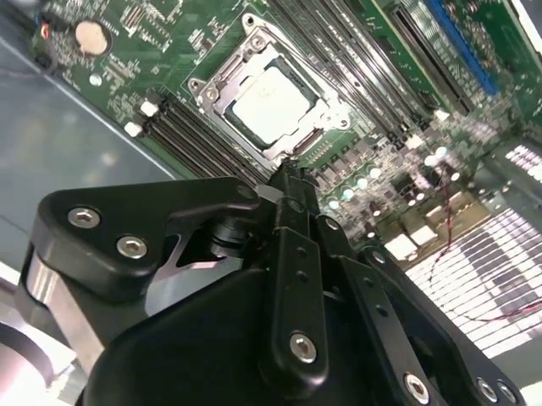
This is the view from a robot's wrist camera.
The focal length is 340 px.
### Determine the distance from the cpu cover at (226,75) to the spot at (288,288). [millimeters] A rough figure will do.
183 mm

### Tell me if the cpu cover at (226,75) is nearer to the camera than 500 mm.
yes

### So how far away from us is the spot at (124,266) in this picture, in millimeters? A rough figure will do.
65 mm

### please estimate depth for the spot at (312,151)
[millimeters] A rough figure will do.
256 mm

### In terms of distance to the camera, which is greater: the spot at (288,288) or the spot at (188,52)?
the spot at (188,52)

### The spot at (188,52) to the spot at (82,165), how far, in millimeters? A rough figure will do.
99 mm

